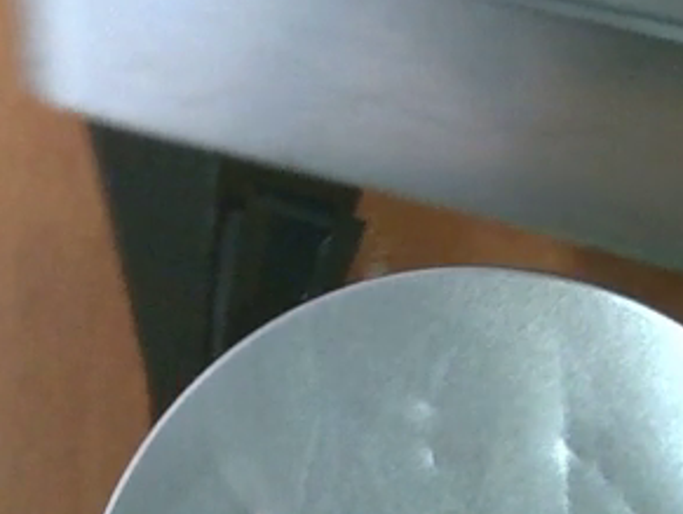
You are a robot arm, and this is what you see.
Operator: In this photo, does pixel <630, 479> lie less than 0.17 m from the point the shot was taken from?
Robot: Yes.
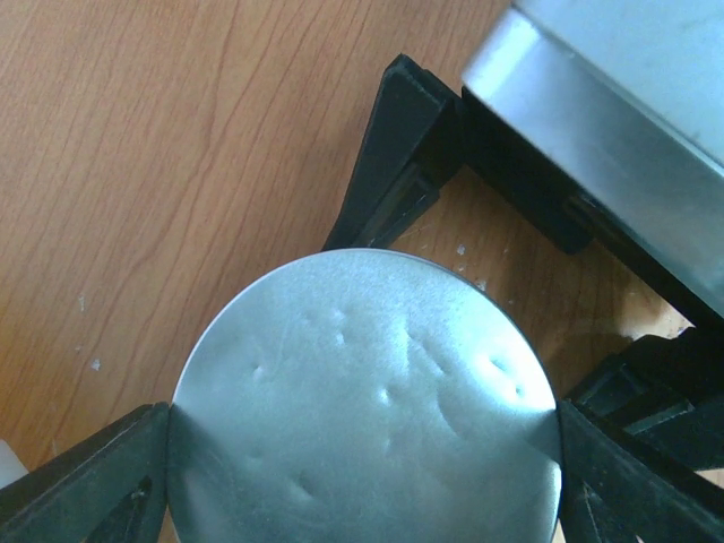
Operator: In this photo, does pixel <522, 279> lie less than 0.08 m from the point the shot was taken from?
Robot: No.
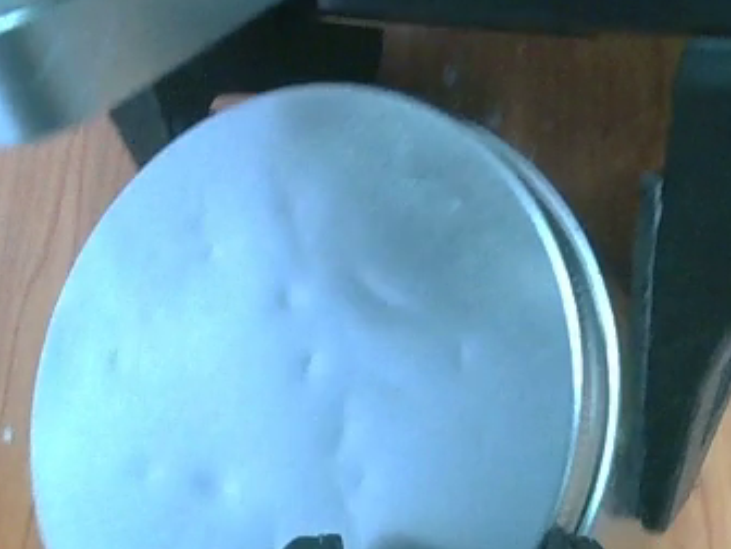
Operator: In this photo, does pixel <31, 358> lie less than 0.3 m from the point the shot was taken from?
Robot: Yes.
